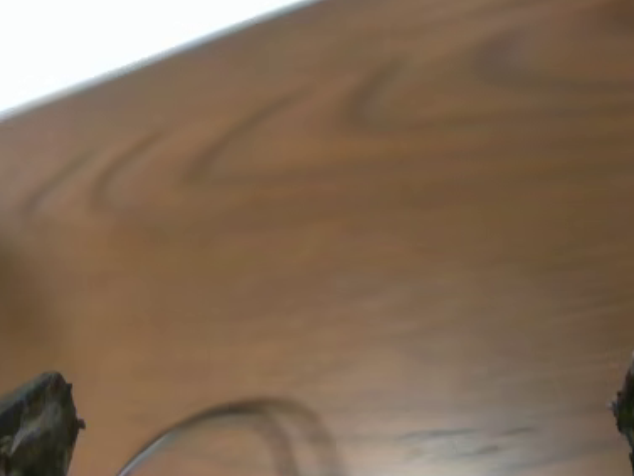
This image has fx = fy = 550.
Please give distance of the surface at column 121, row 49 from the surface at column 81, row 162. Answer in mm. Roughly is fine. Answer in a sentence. The surface at column 121, row 49 and the surface at column 81, row 162 are 109 mm apart.
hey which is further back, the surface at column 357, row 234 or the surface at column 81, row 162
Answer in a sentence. Between the surface at column 81, row 162 and the surface at column 357, row 234, the one that lies farther from the camera is the surface at column 81, row 162.
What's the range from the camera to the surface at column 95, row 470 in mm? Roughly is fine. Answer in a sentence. The surface at column 95, row 470 has a depth from the camera of 454 mm.
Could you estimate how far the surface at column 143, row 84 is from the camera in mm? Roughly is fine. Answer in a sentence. The camera sees the surface at column 143, row 84 at a depth of 459 mm.
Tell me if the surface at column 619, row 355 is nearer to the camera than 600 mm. yep
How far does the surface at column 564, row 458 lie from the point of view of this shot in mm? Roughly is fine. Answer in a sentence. The camera's distance to the surface at column 564, row 458 comes out to 299 mm.
